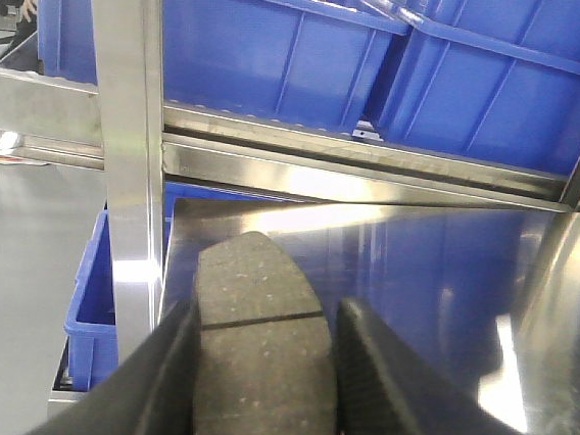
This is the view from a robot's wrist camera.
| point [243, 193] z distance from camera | 62.8 centimeters |
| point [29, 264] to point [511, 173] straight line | 153.9 centimeters |
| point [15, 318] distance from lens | 146.5 centimeters |
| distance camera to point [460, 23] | 64.9 centimeters |
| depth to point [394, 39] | 70.1 centimeters |
